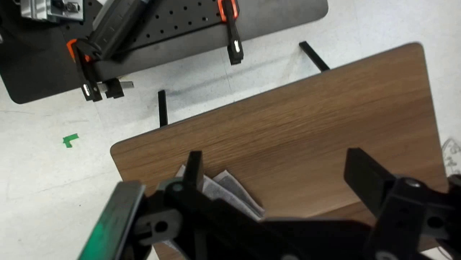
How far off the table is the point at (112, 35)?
Its height is 4.9 centimeters.
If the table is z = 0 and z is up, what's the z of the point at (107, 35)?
Its height is 5.1 centimeters.
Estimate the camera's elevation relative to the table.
It's 49.6 centimeters up.
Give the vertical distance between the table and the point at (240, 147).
Its height is 0.0 centimeters.
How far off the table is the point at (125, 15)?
It's 5.0 centimeters up.
